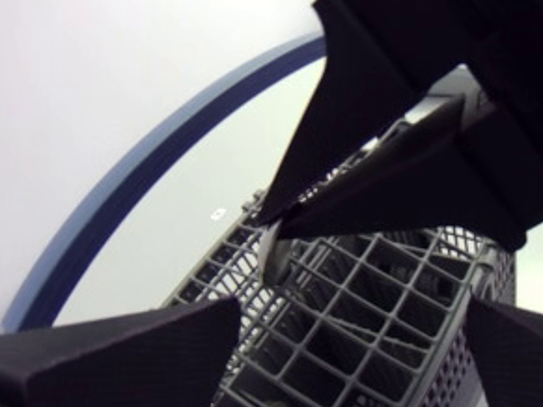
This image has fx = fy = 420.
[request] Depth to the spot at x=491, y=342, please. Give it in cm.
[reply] ~8.2 cm.
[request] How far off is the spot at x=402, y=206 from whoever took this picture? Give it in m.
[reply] ~0.100 m.
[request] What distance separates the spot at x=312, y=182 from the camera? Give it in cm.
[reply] ~11.5 cm.
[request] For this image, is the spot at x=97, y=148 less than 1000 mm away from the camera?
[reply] Yes.
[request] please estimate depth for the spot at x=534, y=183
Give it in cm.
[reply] ~7.9 cm.
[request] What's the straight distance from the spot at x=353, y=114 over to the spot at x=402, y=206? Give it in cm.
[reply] ~2.6 cm.
